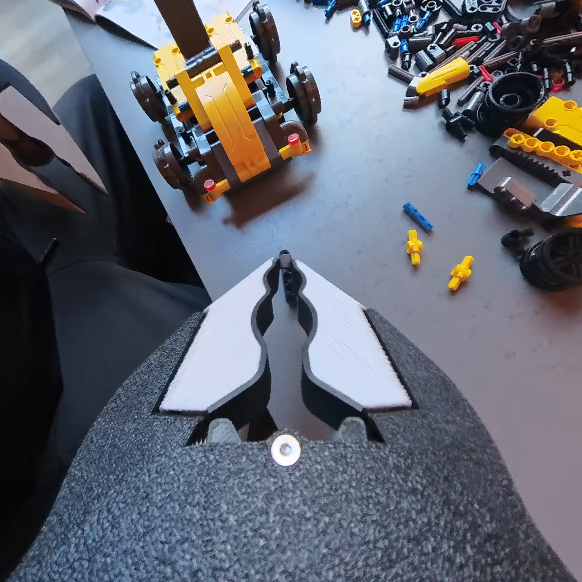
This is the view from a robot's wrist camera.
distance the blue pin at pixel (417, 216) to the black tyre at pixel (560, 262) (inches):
3.0
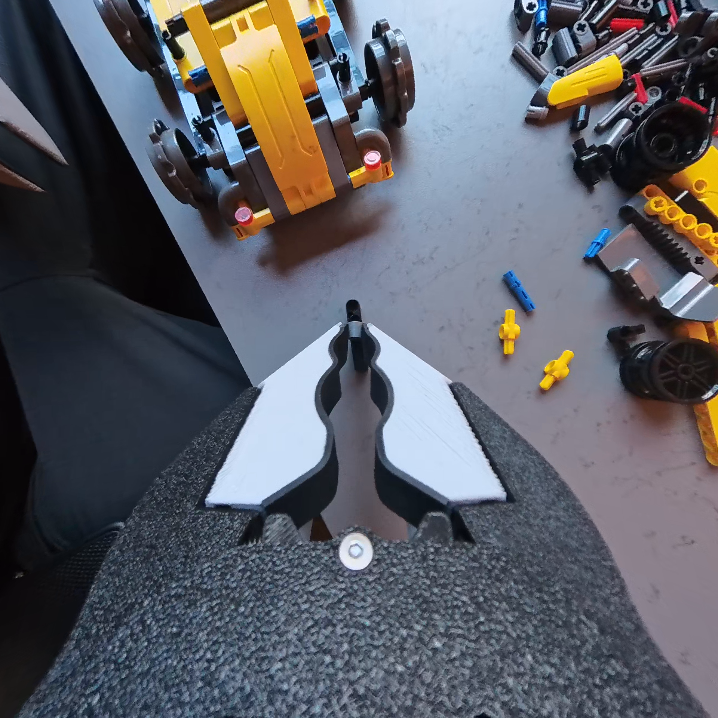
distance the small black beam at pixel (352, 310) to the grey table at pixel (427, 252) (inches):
2.1
